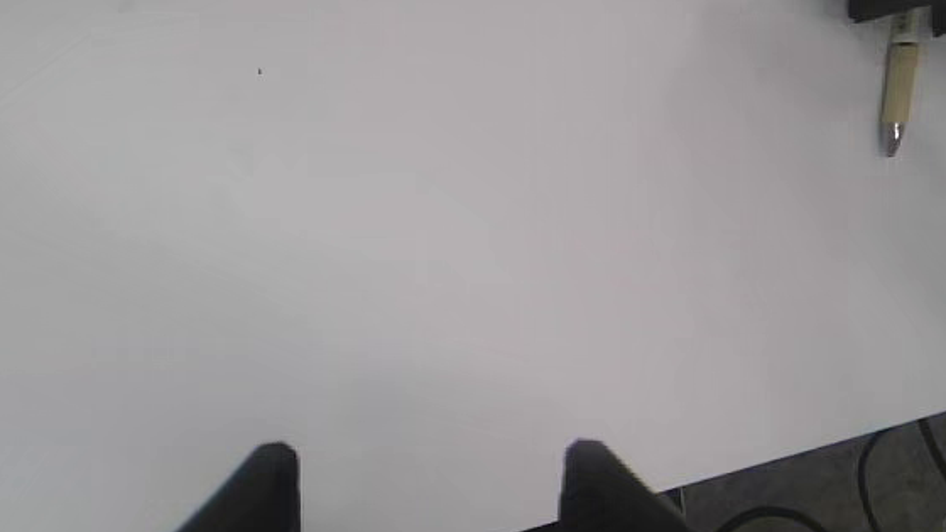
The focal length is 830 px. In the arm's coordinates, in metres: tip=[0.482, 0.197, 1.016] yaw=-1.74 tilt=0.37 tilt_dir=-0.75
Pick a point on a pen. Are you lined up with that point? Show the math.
Pen: at (901, 66)
Where the gripper would land: (307, 320)
Offset right in the image ≈ 0.288 m
Offset up in the image ≈ 0.122 m
Image right, in the arm's axes = (cos(yaw), sin(yaw)) = (cos(-1.74), sin(-1.74)) = (-0.168, -0.986)
Image up, in the arm's axes = (-sin(yaw), cos(yaw)) = (0.986, -0.168)
Move = offset right × image right + offset up × image up = 0.288 × (-0.168, -0.986) + 0.122 × (0.986, -0.168) = (0.072, -0.304) m
Goal = tip + move = (0.482, 0.197) + (0.072, -0.304) = (0.554, -0.107) m
Length of the move = √(0.072² + (-0.304)²) = 0.312 m
Lined up (within 0.02 m)? 0.312 ≥ 0.02, so no
